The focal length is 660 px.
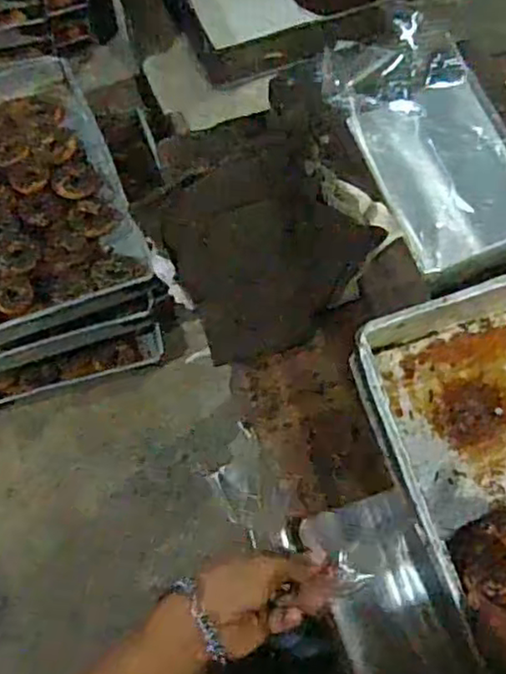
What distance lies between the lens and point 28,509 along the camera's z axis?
4.577ft

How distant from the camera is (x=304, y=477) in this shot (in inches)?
22.90

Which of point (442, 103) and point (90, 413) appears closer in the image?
point (442, 103)

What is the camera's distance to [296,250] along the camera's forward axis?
624mm

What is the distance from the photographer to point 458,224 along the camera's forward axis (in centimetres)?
62.5

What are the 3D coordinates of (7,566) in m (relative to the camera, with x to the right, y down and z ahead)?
(-0.507, 0.475, 1.359)

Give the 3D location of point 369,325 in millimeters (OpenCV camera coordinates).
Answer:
(94, -9, 531)

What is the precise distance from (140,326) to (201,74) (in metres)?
0.643

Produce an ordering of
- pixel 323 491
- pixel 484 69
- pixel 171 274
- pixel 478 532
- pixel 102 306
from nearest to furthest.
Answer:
pixel 478 532 < pixel 323 491 < pixel 171 274 < pixel 484 69 < pixel 102 306

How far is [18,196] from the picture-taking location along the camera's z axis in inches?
52.16

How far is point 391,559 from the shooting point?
0.567 m

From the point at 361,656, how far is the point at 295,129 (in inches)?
19.47

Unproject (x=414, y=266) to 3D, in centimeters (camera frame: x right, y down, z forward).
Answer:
(15.1, -6.5, 61.6)

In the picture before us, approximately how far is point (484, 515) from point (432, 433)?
74 millimetres

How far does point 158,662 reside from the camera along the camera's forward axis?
0.431m

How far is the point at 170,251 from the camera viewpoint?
64.3cm

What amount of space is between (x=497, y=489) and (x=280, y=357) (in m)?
0.215

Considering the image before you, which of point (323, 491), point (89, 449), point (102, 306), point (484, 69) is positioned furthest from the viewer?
point (89, 449)

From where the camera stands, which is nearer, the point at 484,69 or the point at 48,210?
the point at 484,69

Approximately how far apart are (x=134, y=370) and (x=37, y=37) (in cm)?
92.5

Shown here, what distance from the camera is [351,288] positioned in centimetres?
61.5

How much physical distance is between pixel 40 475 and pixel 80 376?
0.749ft

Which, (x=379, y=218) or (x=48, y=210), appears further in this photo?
(x=48, y=210)
